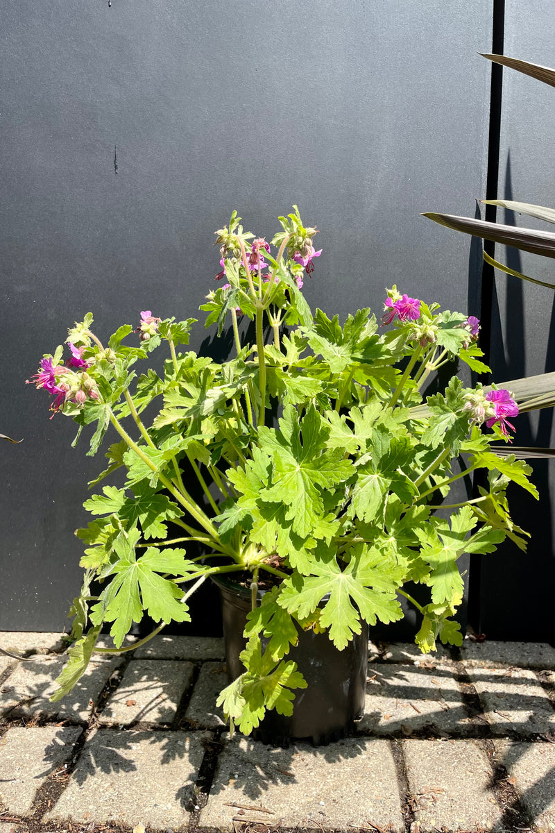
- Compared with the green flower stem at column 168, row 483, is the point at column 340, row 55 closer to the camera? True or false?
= false
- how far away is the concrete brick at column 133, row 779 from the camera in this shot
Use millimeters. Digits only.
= 901
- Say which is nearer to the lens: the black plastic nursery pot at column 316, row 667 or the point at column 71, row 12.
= black plastic nursery pot at column 316, row 667
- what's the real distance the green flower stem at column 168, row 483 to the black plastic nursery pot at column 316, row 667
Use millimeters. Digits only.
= 259
